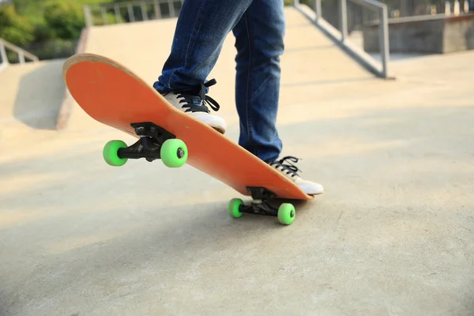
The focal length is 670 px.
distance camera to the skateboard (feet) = 5.1
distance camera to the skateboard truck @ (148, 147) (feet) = 5.0
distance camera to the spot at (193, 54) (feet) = 5.1
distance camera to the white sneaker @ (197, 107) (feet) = 5.2
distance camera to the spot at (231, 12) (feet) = 5.1
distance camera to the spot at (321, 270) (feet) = 4.7
